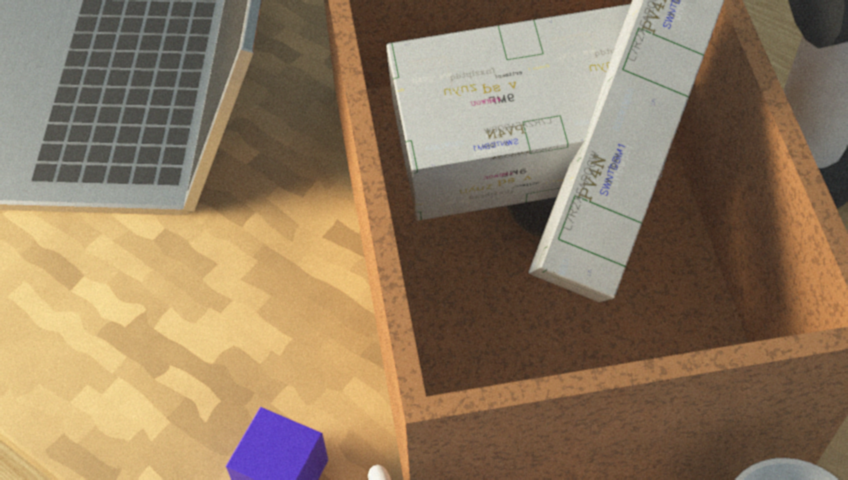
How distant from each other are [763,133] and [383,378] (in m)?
0.294

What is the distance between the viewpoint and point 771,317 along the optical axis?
0.760 m

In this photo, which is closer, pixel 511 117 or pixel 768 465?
pixel 768 465

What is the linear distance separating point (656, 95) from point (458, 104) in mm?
117

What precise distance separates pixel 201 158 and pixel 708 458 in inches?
15.33

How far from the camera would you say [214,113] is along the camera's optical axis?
796mm

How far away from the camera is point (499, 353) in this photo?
0.810m

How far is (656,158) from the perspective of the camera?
68.9 centimetres

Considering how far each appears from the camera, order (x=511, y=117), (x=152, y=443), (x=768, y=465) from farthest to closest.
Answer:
(x=152, y=443), (x=511, y=117), (x=768, y=465)

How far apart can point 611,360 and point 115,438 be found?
335mm

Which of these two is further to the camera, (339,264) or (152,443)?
(339,264)

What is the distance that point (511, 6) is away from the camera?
0.894 m

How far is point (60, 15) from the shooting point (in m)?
0.982

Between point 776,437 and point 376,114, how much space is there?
39.5 centimetres

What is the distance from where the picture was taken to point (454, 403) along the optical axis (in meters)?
0.607

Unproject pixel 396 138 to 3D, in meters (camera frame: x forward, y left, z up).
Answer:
(0.915, 0.021, 0.078)

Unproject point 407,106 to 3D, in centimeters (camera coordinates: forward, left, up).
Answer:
(71.6, 1.0, 8.0)

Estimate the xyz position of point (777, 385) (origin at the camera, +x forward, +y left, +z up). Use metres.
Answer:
(0.643, -0.191, -0.079)

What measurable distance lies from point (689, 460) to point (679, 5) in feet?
0.889

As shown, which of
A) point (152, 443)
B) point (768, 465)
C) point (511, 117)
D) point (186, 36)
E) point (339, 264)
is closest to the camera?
point (768, 465)

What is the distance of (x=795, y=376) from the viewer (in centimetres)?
63.8

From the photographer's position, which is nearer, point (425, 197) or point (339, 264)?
point (425, 197)

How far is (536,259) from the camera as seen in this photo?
0.701 meters
